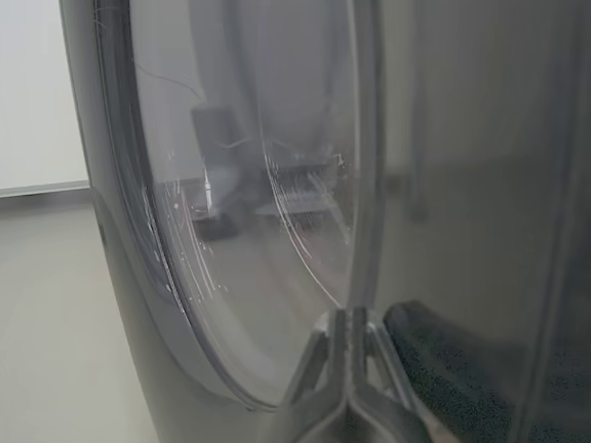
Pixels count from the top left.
| point (45, 393) camera distance | 72.2 centimetres |
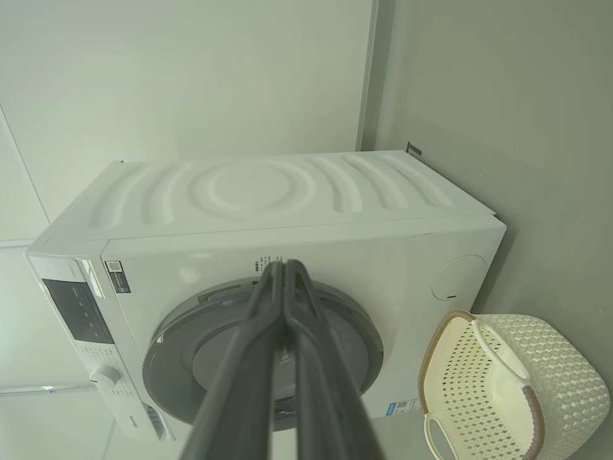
| point (263, 213) camera distance | 55.2 centimetres |
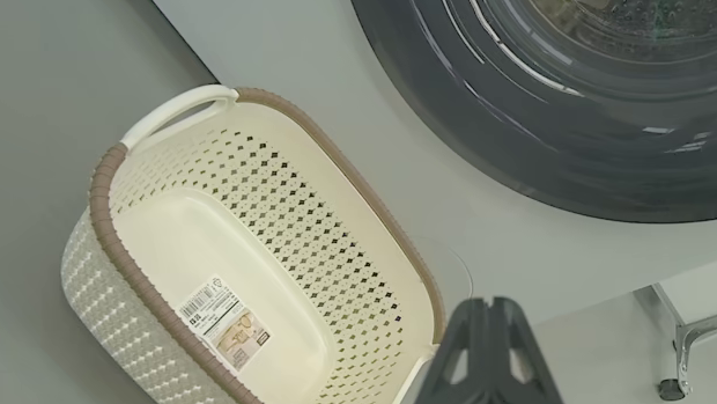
| point (516, 262) camera distance | 55.2 centimetres |
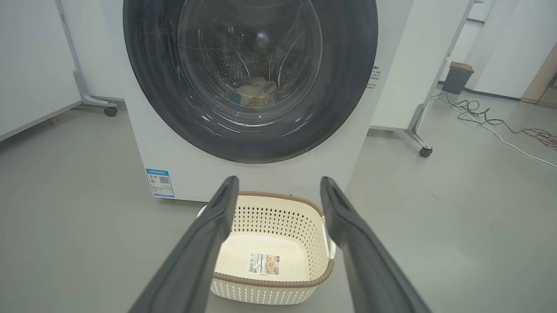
| point (93, 217) camera distance | 60.1 centimetres |
